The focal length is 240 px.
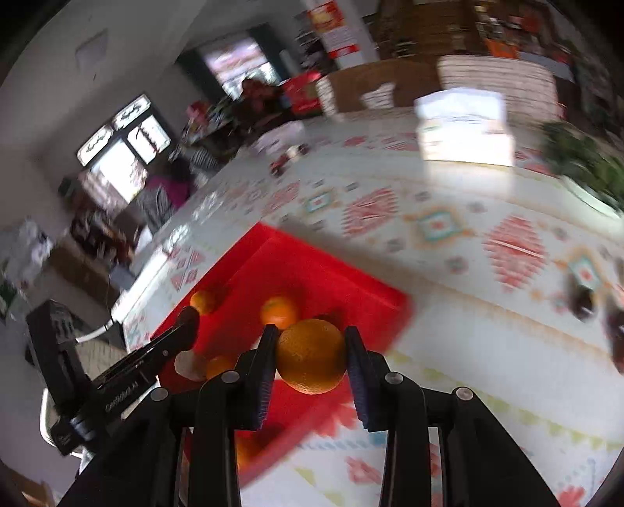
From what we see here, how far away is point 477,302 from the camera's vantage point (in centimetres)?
16.2

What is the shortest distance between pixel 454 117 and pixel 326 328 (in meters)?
0.334

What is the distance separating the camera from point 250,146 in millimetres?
853

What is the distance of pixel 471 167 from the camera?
0.269 m

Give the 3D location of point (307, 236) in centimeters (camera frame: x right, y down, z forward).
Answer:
(-0.6, -2.2, 31.3)

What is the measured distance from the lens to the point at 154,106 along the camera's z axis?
3501 mm

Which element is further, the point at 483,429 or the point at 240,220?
the point at 240,220

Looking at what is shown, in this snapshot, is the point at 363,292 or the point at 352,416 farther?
the point at 363,292

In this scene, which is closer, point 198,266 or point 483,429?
point 483,429

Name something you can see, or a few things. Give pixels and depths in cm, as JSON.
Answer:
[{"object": "orange", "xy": [311, 355], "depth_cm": 9.4}]

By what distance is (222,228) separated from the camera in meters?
0.446

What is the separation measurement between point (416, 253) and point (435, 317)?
0.072m

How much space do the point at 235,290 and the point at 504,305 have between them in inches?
11.69

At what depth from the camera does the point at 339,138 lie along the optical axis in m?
0.516

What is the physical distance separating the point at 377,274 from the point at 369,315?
0.045 m

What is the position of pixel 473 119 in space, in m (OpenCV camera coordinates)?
(0.223, -0.191, 0.238)

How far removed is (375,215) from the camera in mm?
285

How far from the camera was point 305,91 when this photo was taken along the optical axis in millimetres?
2271
